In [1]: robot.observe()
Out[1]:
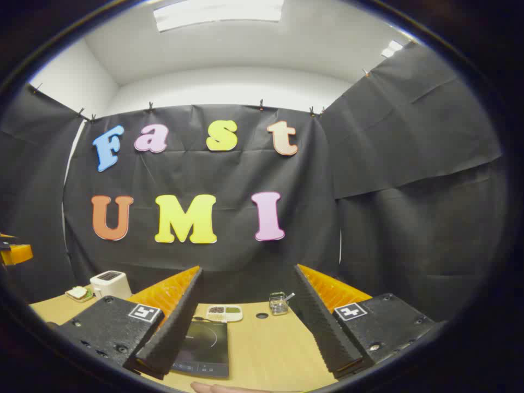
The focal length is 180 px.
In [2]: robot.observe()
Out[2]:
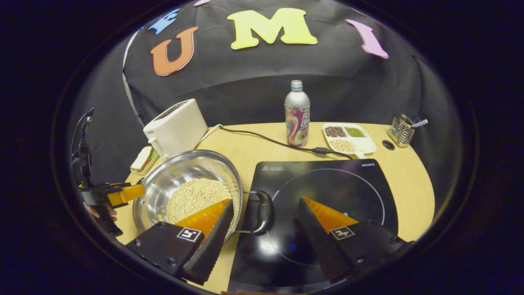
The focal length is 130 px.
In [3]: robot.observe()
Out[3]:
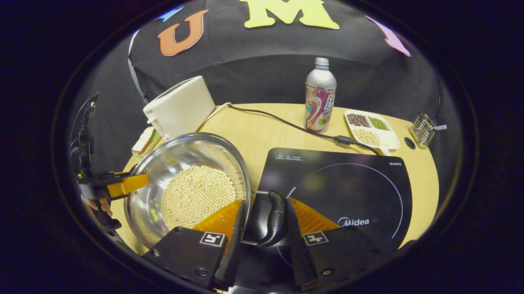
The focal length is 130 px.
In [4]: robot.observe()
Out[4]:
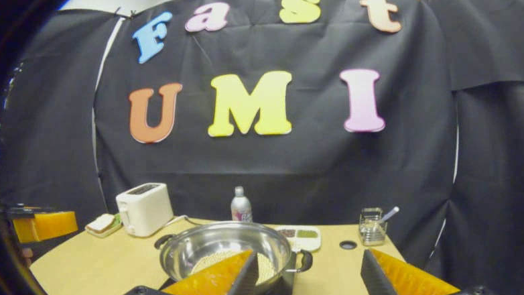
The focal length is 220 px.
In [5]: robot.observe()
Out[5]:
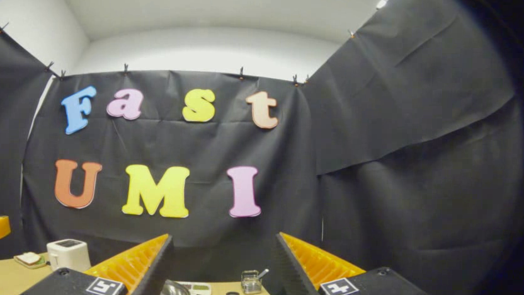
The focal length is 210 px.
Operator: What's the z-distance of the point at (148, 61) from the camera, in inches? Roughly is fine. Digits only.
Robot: 66
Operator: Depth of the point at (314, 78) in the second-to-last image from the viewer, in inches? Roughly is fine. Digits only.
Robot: 34
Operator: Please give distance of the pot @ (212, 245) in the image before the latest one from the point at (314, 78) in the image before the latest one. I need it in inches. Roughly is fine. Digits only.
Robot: 31
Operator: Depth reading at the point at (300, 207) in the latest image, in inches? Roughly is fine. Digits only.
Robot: 43
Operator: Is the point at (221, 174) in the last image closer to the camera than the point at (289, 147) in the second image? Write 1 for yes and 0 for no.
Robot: 0
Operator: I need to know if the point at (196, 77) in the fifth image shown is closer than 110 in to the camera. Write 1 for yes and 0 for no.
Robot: 1
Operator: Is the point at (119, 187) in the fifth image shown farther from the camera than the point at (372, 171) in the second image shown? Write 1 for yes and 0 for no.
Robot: 1
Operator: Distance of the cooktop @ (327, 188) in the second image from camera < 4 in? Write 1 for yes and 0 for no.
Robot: 0
